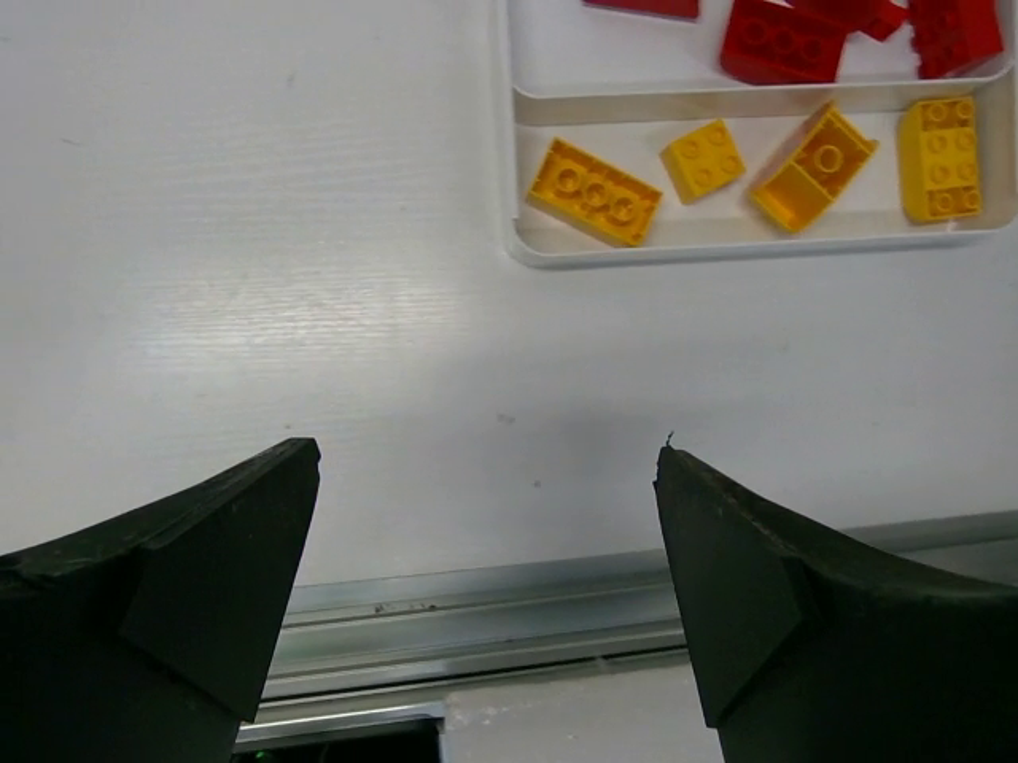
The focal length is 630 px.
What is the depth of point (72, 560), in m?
0.075
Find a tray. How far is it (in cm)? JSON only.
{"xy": [581, 80], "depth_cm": 33.3}
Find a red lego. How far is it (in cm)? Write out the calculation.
Location: (775, 43)
Edges: (725, 33), (839, 63)
Size in the image = sqrt((839 - 725)^2 + (63 - 33)^2) = 118 px
True size ≈ 6.2 cm
Depth = focal length * true size / size in the image = 630 * 6.2 / 118 = 33.1 cm
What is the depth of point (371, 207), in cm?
33.1
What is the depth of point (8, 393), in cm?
32.3
